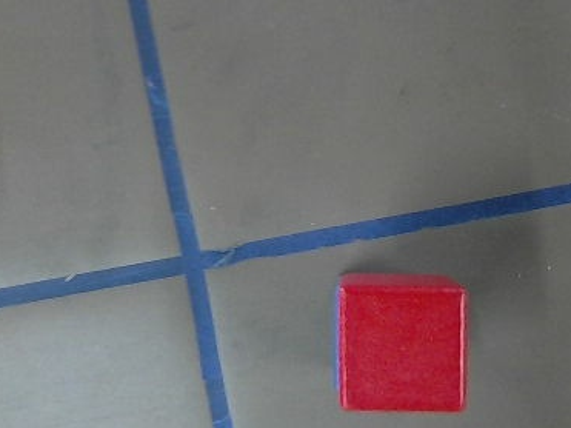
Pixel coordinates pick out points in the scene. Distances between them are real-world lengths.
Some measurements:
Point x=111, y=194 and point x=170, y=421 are 12.2 centimeters apart.
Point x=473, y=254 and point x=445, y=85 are 8.8 centimeters apart.
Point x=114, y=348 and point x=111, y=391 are 2.3 centimeters apart.
